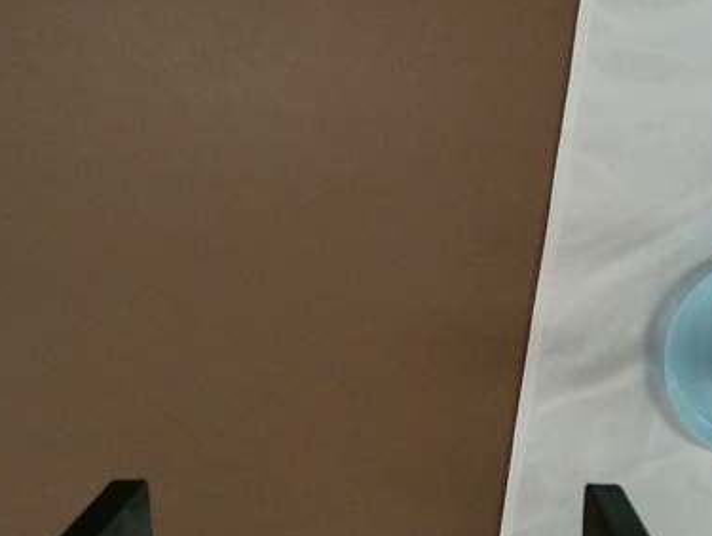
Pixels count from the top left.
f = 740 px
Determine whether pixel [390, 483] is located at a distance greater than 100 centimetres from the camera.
Nope.

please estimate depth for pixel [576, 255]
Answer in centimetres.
Maybe 61.6 centimetres.

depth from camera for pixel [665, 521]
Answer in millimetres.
Pixel [665, 521] sits about 644 millimetres away.

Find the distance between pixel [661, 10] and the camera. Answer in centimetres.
Approximately 57.5 centimetres.

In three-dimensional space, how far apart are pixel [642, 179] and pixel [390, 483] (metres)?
~0.349 metres

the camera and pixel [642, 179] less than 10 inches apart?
Nope.

